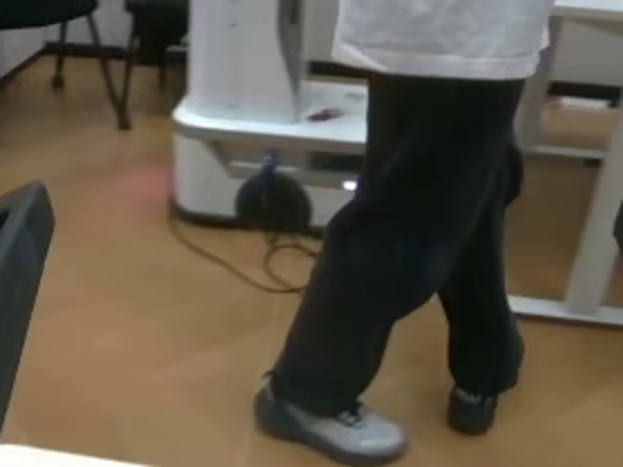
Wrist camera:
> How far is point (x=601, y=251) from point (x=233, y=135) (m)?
0.89
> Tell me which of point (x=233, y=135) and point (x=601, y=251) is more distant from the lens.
point (x=233, y=135)
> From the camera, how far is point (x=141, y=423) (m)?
1.31
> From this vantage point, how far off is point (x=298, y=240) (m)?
1.91
